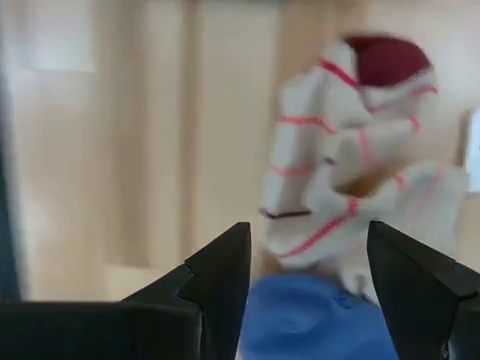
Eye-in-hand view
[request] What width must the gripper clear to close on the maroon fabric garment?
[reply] 20 mm.
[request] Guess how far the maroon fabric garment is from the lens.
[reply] 122 mm.
